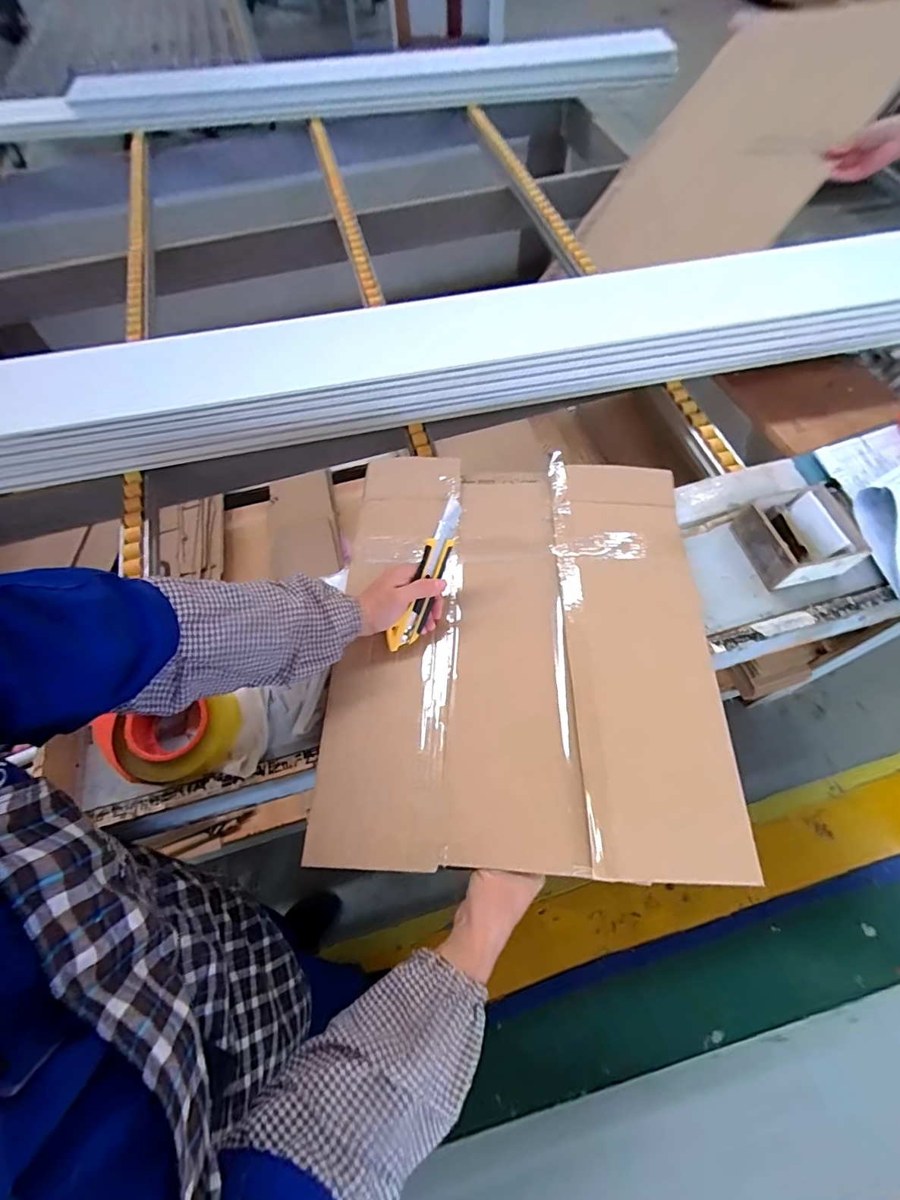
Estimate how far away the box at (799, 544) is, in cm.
60.8
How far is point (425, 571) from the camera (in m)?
0.52
